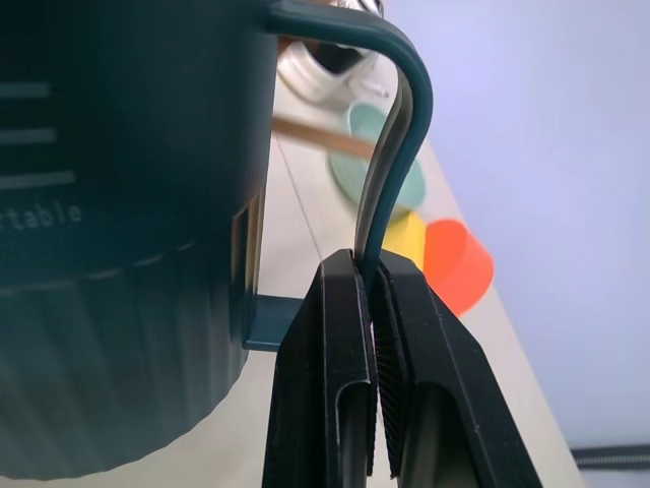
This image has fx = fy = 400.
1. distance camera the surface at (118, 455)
4.1 inches
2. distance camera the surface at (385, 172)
2.7 inches
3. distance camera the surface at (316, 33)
2.4 inches
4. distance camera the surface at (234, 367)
4.4 inches
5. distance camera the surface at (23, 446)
3.5 inches
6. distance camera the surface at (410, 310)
2.8 inches
